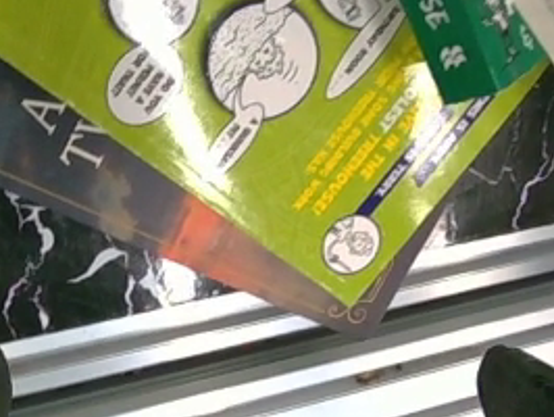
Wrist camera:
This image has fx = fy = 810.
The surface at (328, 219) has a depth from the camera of 28.7 cm.
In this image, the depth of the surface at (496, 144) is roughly 35.5 cm.
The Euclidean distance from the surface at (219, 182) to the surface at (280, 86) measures 3.7 cm.
